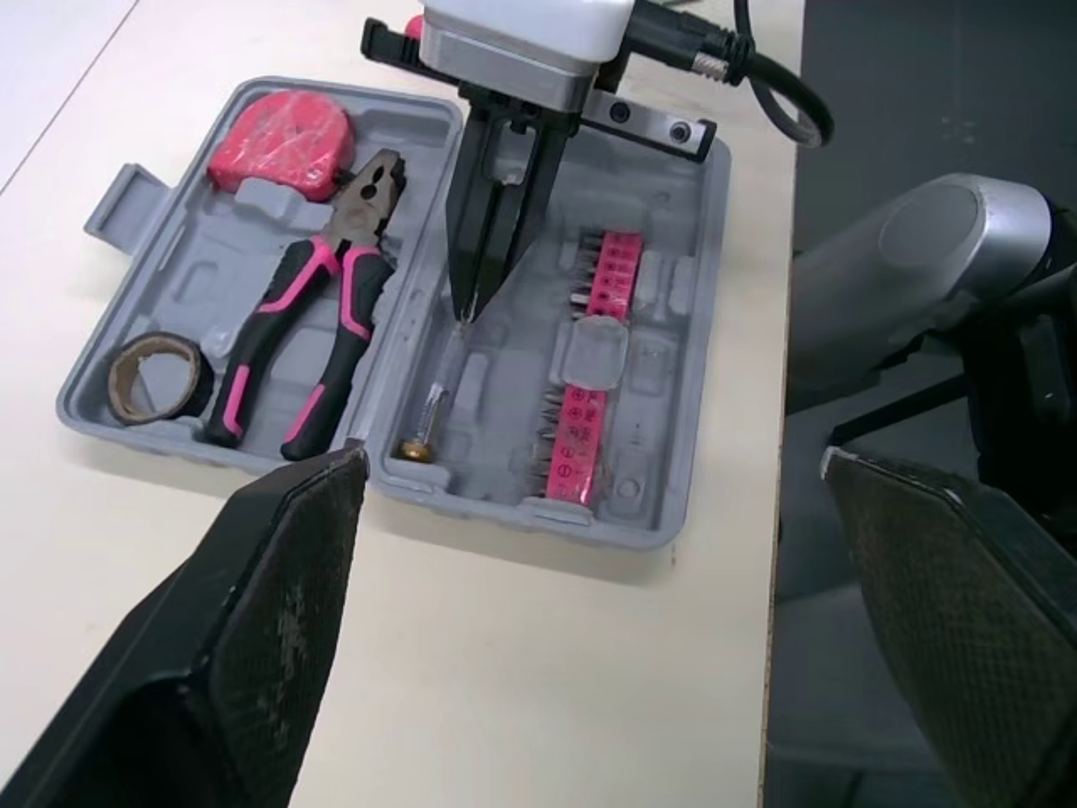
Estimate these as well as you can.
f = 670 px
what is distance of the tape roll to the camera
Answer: It's 10.7 inches away.
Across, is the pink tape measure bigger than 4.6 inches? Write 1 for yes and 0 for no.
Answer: 0
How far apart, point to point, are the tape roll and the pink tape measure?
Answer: They're about 4.9 inches apart.
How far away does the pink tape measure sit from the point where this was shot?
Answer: 12.3 inches, roughly.
